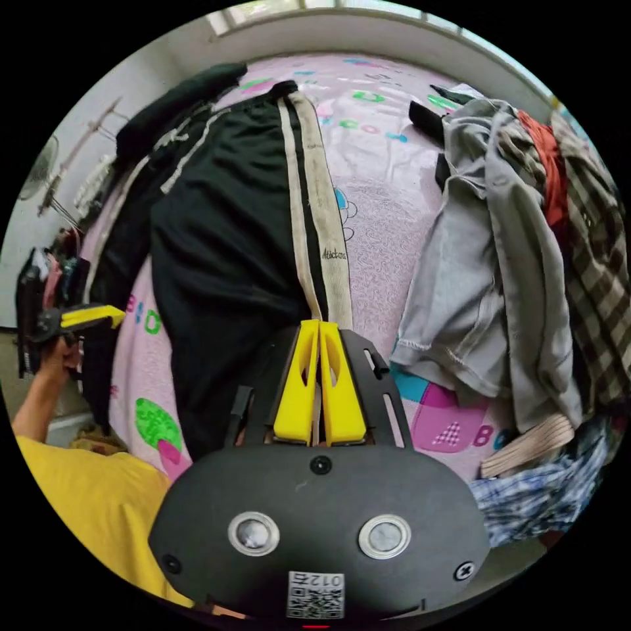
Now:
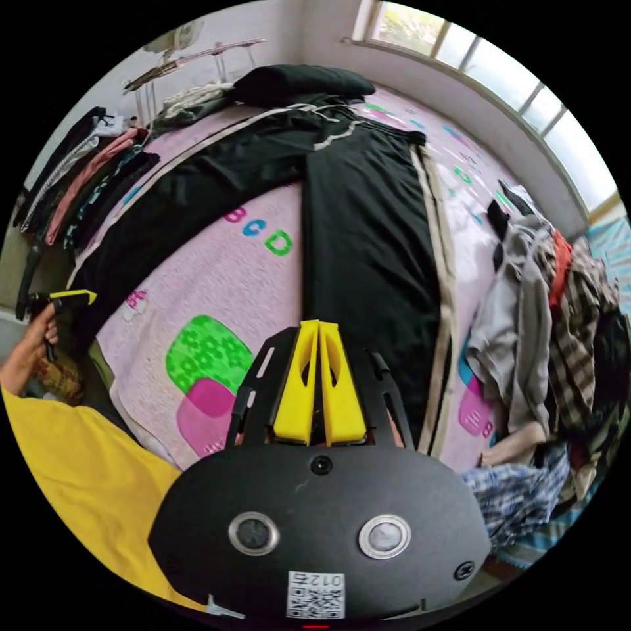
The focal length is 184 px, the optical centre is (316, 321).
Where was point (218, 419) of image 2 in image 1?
[179, 464]
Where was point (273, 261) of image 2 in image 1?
[153, 341]
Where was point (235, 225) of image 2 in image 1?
[132, 315]
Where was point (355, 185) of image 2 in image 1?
[195, 210]
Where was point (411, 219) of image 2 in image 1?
[264, 204]
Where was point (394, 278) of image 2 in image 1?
[247, 307]
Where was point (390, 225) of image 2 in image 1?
[233, 235]
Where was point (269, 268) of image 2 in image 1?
[155, 347]
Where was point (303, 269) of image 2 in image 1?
[171, 340]
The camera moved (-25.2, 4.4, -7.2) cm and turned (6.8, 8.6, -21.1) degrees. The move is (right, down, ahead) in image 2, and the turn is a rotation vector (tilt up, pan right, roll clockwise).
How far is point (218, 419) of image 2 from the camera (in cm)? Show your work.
Same point in image 1: (179, 464)
Lens distortion: too large to triangulate
Estimated depth ≈ 22.7 cm
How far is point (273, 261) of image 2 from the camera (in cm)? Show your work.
Same point in image 1: (153, 341)
Lens distortion: too large to triangulate
Estimated depth ≈ 28.1 cm
